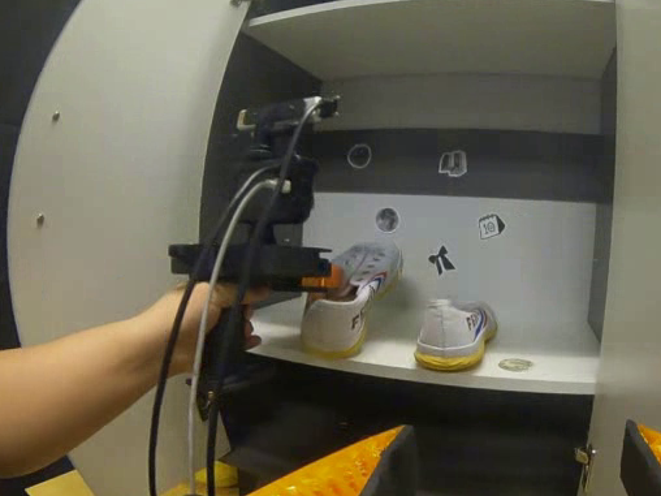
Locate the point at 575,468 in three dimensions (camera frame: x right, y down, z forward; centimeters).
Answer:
(27.4, 32.4, 38.9)

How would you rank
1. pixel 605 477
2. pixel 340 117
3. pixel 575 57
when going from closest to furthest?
pixel 605 477 < pixel 575 57 < pixel 340 117

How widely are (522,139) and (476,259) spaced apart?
0.226 meters

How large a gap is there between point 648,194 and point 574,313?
418mm

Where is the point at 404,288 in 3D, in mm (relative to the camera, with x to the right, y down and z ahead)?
(120, 75, 673)

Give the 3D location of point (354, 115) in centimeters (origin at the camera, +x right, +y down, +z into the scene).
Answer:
(2.7, -25.9, 70.2)

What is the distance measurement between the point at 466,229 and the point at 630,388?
441 mm

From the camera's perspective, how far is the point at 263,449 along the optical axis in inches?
20.56

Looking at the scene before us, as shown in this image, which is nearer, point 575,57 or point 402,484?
point 402,484

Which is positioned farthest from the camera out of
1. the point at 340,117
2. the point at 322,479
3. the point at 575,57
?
the point at 340,117

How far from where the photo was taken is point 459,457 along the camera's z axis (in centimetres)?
47.1

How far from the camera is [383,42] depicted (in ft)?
1.722

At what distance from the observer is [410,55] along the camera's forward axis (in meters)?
0.561

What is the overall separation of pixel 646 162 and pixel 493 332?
0.328m

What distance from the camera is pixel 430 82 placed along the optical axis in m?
0.635

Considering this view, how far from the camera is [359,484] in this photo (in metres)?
0.106

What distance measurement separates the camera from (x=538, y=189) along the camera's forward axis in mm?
560

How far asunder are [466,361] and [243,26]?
0.547 metres

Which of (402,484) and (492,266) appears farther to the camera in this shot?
(492,266)

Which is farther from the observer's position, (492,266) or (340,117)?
(340,117)

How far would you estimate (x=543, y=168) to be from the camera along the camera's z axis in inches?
21.80

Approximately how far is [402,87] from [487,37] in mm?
217

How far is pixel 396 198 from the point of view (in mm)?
671
